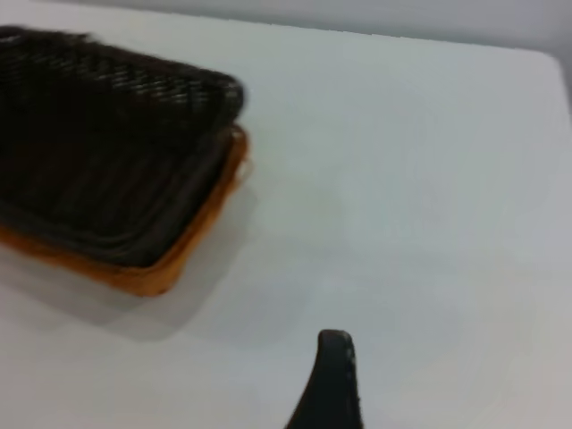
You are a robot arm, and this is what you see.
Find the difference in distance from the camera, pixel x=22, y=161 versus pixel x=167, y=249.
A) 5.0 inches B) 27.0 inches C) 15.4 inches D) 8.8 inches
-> A
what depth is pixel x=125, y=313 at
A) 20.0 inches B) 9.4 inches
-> A
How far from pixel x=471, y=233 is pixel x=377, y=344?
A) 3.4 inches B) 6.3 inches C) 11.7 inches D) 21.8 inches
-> B
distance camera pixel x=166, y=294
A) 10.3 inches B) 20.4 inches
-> B
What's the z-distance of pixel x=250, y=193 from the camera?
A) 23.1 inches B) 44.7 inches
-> A
